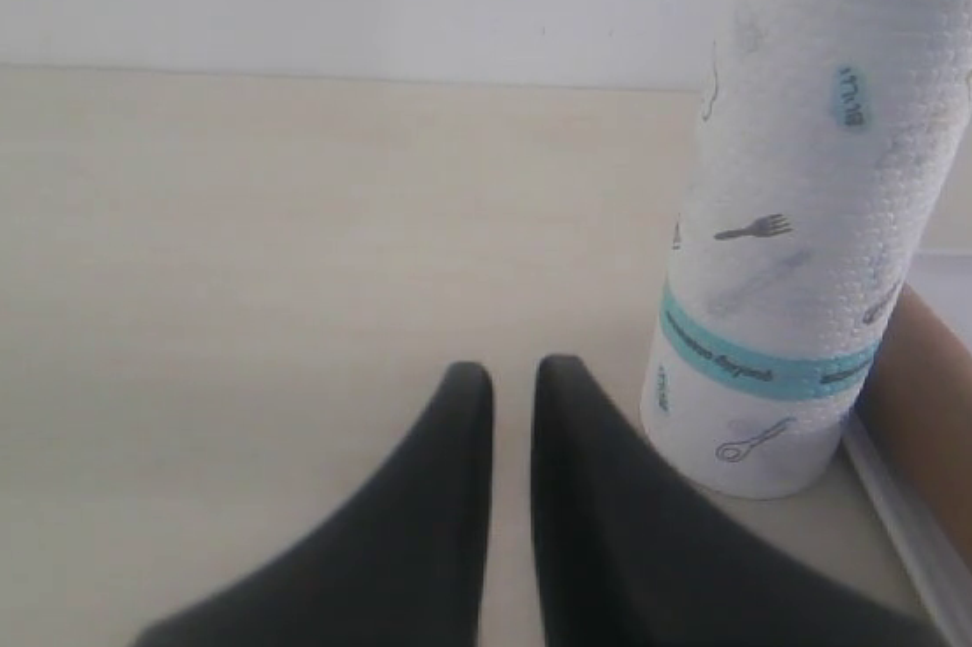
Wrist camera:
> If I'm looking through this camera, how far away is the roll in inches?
Approximately 10.2 inches.
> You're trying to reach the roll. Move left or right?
Right.
